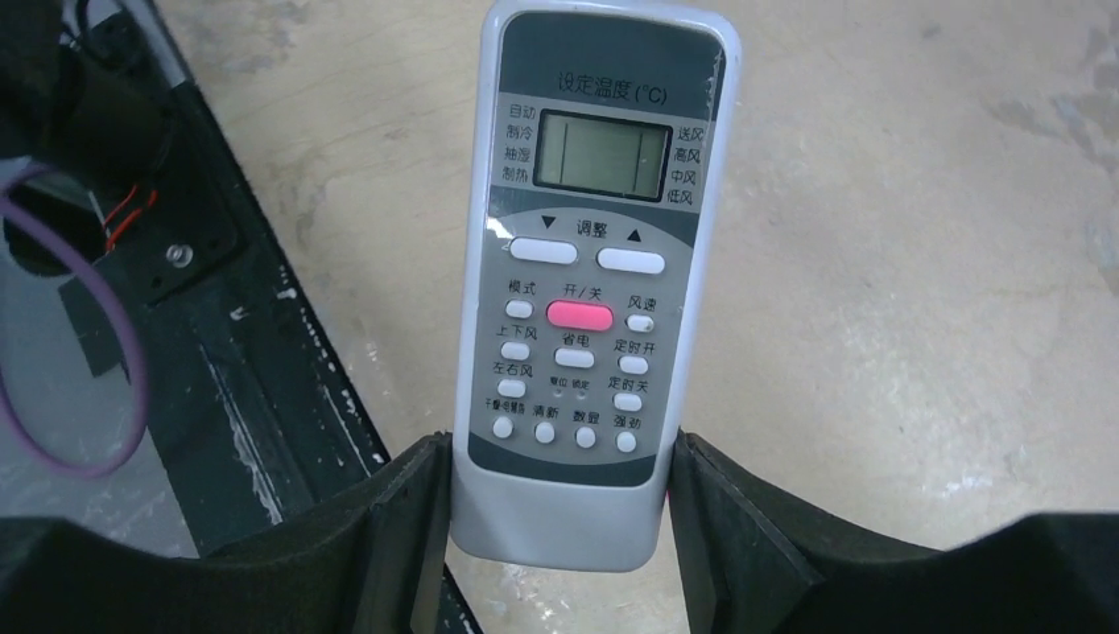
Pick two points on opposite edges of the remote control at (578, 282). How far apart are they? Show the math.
True size ≈ 5.1 cm
Edge pixels: (466, 272), (700, 294)
Size in pixels = √((700 − 466)² + (294 − 272)²) = 235 px
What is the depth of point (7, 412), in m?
0.335
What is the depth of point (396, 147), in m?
0.340
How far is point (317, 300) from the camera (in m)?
0.329
